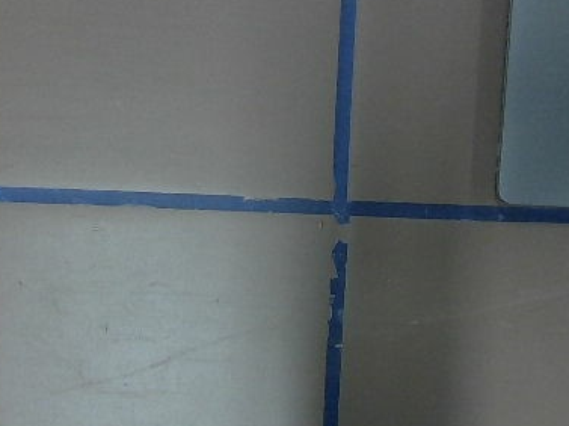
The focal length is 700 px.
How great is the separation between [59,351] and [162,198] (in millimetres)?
123

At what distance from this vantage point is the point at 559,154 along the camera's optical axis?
44.9 cm

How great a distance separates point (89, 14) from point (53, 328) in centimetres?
20.5

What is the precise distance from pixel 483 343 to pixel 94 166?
0.280 metres

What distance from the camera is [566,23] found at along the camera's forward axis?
0.446m

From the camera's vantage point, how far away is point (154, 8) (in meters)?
0.452

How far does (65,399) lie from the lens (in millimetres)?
461

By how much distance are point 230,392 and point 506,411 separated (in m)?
0.185

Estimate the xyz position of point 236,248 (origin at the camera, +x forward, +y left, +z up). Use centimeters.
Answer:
(45.8, 3.2, -2.3)

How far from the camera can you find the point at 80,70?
1.485 ft

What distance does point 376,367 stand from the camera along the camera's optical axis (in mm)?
461

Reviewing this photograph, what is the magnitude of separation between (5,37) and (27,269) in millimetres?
150

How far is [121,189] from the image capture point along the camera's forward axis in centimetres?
45.6

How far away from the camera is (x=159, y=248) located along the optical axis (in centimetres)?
45.7

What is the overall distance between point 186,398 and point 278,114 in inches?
7.76

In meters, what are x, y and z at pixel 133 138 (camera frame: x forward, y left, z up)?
(0.455, 0.098, 0.048)

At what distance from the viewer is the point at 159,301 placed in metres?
0.459

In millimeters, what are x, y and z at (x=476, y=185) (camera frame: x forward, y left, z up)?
(457, -124, 18)
